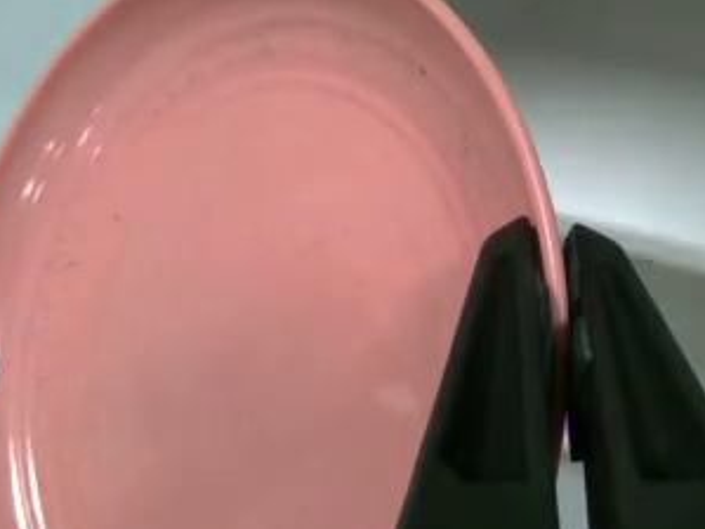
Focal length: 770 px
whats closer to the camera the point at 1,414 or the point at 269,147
point at 269,147
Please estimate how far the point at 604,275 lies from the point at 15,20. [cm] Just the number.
23.7
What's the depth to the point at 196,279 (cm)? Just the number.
17.8
